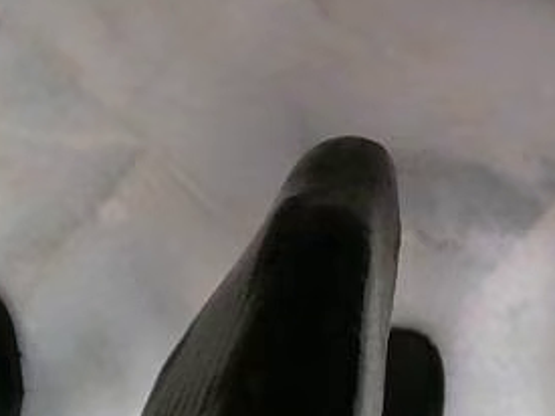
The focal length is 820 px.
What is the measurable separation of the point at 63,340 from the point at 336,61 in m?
0.32

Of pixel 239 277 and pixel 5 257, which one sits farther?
pixel 5 257

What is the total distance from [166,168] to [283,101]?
0.11 metres

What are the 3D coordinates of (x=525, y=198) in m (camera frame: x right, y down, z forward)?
(0.202, -0.006, 0.641)

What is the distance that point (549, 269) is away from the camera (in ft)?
2.08

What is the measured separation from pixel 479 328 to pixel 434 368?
0.05 metres

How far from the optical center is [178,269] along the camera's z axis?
687 mm

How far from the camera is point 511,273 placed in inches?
25.19

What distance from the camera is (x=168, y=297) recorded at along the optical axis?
2.253ft

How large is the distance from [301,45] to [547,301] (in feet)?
0.96

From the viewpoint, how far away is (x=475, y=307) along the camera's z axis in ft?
2.11

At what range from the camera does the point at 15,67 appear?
0.72 m

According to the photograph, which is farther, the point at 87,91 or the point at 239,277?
the point at 87,91

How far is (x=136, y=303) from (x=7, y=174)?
157 millimetres

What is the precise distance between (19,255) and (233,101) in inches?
8.51

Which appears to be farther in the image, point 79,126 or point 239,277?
point 79,126

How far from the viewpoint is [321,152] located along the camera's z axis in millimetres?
92

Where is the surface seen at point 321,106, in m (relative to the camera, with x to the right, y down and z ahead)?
(0.038, -0.085, 0.674)

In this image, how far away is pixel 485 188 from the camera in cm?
64.8

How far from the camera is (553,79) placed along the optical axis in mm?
640

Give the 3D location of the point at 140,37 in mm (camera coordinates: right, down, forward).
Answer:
(-117, -147, 704)
